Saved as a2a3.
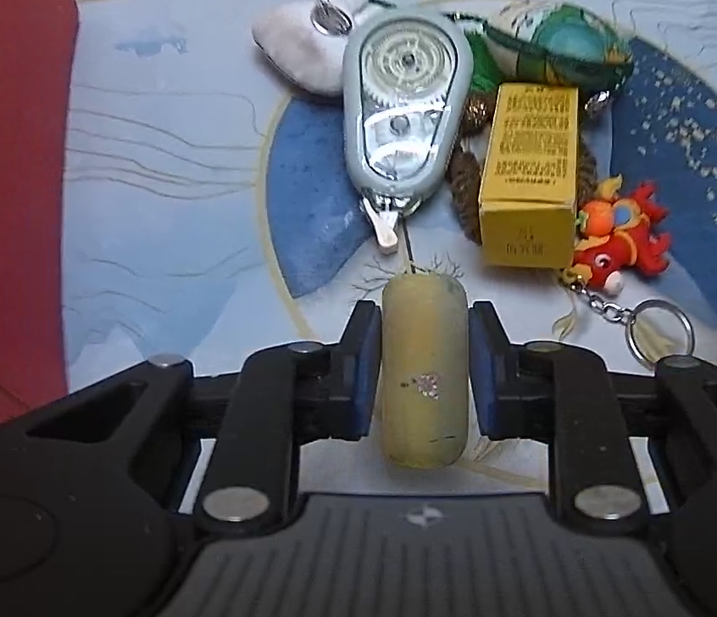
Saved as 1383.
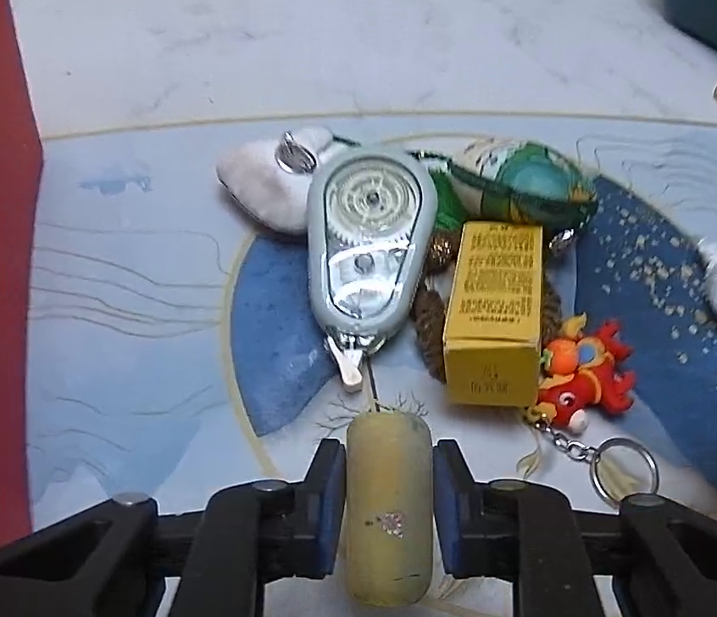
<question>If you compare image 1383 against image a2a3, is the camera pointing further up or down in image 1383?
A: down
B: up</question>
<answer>B: up</answer>
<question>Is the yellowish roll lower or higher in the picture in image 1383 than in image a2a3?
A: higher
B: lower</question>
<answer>B: lower</answer>
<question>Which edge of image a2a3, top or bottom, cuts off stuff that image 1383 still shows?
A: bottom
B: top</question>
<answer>B: top</answer>
